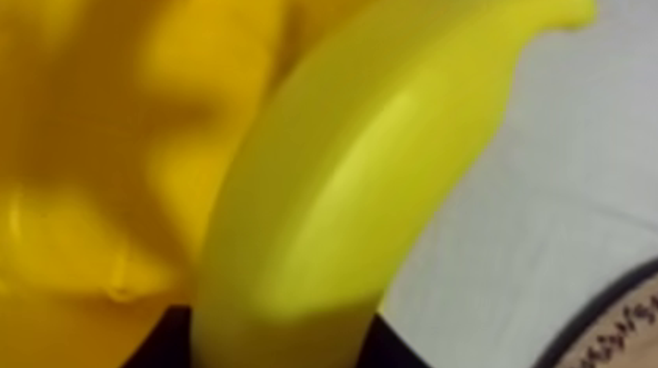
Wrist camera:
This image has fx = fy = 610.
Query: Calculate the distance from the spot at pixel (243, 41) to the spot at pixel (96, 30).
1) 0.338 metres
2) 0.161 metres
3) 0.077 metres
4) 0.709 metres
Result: 3
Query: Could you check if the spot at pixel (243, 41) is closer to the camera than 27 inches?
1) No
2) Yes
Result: 2
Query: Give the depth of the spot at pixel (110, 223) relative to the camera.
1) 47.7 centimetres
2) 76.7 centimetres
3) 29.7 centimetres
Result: 3
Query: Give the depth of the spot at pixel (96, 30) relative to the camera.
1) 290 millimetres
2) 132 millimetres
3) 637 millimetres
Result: 1
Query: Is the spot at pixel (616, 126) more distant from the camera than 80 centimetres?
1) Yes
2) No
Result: 2
